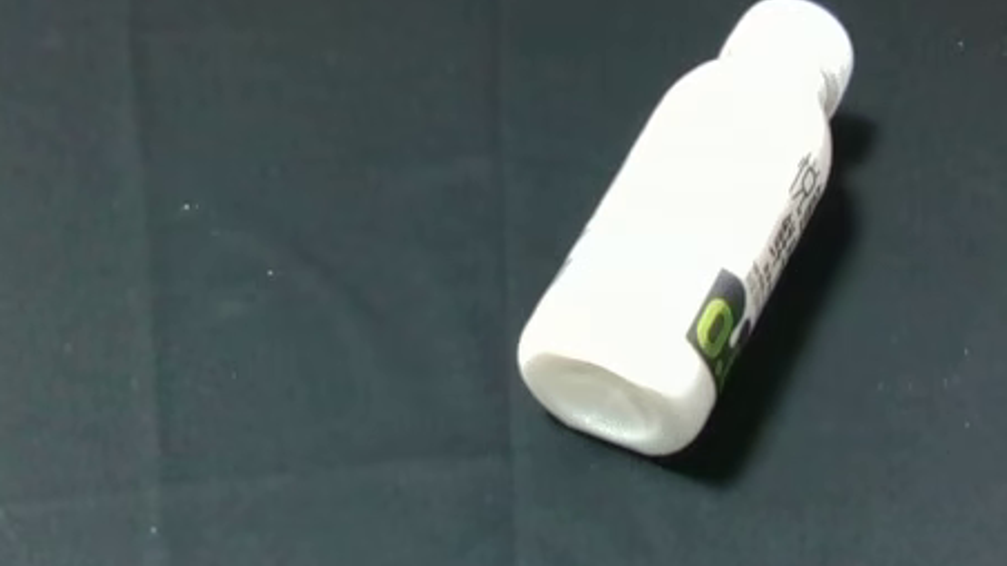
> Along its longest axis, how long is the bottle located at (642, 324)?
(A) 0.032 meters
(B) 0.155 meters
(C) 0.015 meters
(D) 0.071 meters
B
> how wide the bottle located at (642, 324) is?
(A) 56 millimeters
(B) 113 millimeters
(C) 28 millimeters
A
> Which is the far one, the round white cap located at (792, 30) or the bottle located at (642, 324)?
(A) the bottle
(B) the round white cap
B
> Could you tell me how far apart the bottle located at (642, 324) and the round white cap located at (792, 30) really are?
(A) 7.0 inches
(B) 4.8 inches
B
